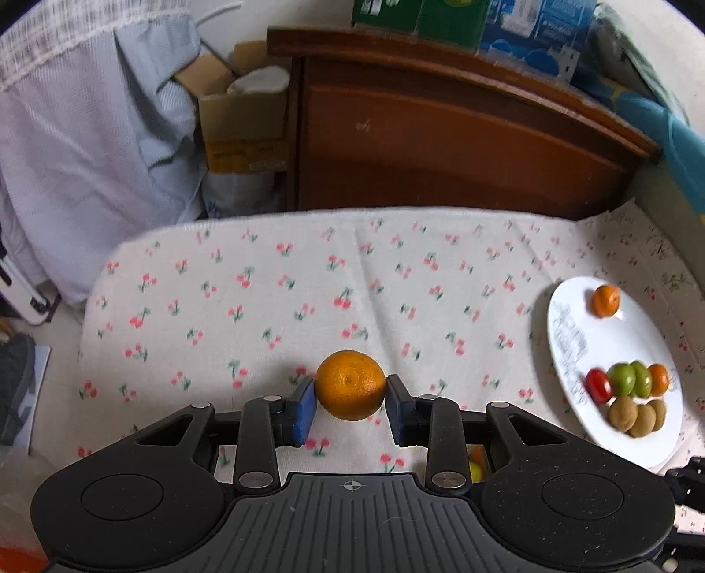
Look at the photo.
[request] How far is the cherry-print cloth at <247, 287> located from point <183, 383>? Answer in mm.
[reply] roughly 87mm
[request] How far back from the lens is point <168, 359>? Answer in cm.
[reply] Close to 19.3cm.
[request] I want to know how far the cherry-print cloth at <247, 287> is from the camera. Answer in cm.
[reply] That's 23.7cm.
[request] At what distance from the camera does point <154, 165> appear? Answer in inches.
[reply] It's about 15.2in away.
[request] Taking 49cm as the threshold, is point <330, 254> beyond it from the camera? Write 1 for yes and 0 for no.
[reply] 0
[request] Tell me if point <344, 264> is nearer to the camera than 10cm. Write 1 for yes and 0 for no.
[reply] 0
